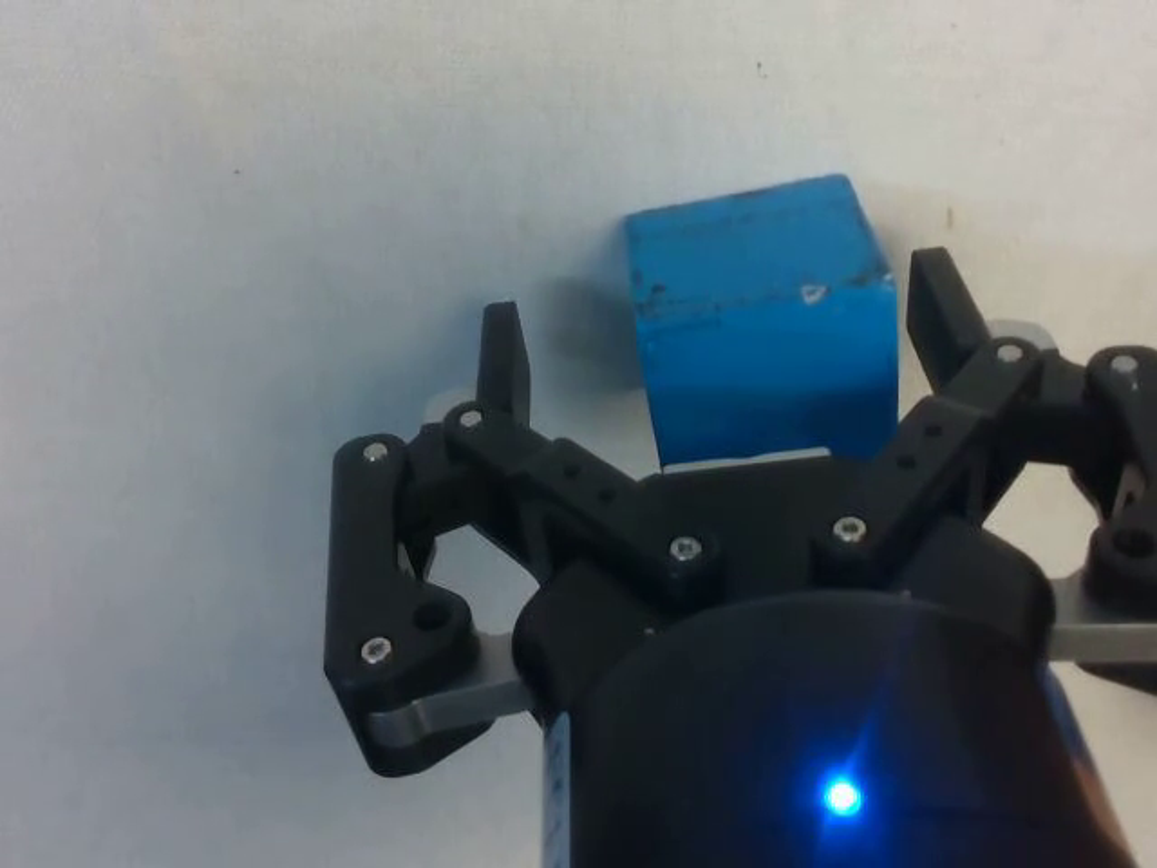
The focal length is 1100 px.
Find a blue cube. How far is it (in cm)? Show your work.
Position in the image: (765, 288)
Edge pixels: (639, 340), (896, 310)
Size in pixels = √((896 − 639)² + (340 − 310)²) = 259 px
Real size ≈ 4.8 cm
Distance from the camera = focal length × real size ÷ size in pixels = 1100 × 4.8 ÷ 259 = 20.4 cm
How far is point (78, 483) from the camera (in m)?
0.297
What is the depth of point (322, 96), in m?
0.232
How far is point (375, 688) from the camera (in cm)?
14.1
